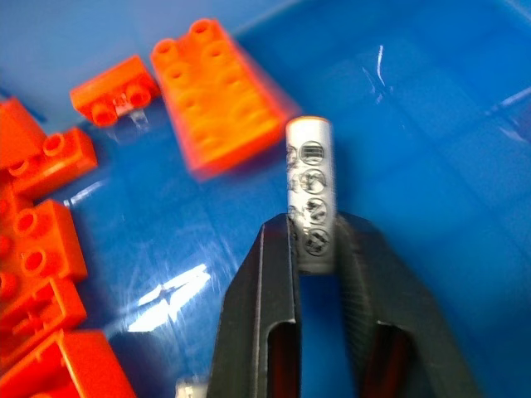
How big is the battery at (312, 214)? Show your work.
Actual span ≈ 4.6 cm
Edges: (309, 116), (314, 273)
Apparent span = √((314 − 309)² + (273 − 116)²) = 157 px
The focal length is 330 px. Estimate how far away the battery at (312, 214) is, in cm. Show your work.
Depth = focal length × actual span / apparent span = 330 × 4.6 / 157 = 9.7 cm
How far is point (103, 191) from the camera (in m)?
0.138
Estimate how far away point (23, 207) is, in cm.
13.5
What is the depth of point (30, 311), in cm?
11.1
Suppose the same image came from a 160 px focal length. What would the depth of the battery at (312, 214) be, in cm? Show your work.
Depth = focal length × actual span / apparent span = 160 × 4.6 / 157 = 4.7 cm
